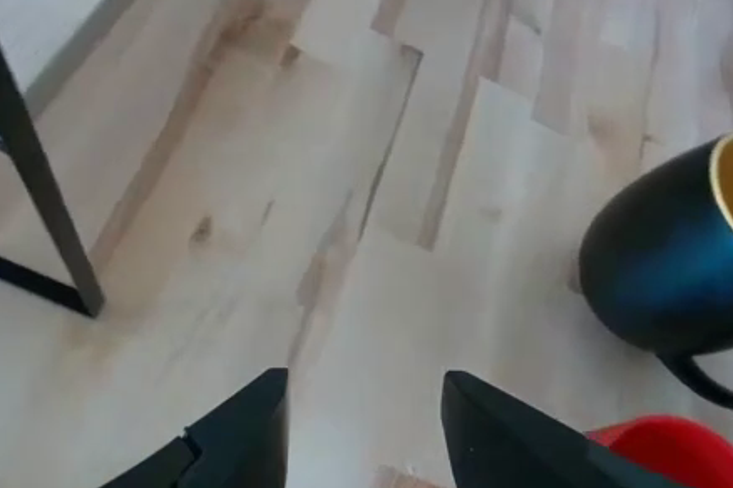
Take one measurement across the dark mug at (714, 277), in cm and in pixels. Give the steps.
Physical span ≈ 13.7 cm
Opposite edges: (714, 141), (714, 401)
Apparent span = 401 - 141 = 260 px
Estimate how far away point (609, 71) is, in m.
0.424
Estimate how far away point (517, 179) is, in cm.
36.2
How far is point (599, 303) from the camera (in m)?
0.307
